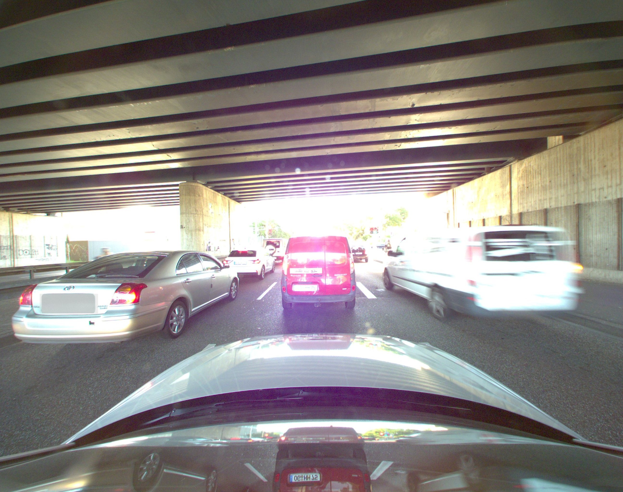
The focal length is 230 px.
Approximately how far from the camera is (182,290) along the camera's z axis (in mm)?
4027

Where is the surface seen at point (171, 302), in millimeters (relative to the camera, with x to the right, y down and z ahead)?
(-2332, 914, 3749)

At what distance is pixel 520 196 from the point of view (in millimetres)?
9692

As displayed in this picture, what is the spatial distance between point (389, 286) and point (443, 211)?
10.9m

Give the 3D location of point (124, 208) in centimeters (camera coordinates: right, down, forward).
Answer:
(-1809, -342, 2205)

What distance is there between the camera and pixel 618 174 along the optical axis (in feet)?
21.5

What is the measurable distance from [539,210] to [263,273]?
1129 centimetres

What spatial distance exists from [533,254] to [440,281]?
1.46 m

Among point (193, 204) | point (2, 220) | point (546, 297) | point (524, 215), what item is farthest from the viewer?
point (2, 220)

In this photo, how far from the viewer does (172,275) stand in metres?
3.88

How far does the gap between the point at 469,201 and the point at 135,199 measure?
23378mm

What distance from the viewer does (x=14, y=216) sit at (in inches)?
785

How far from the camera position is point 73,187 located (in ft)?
47.3

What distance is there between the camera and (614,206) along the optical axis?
6.61 meters

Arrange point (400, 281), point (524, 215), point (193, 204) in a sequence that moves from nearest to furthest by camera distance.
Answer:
point (400, 281) < point (524, 215) < point (193, 204)

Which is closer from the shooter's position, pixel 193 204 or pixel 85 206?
pixel 193 204

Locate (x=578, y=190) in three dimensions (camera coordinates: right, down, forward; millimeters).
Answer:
(8517, -1729, 7552)

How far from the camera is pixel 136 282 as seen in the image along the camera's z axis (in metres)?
3.29

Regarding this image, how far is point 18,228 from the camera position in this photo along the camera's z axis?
20.2 meters

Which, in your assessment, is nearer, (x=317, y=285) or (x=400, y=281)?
(x=317, y=285)

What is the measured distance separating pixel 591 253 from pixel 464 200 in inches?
268

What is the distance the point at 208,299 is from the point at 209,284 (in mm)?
352

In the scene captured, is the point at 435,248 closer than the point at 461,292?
No
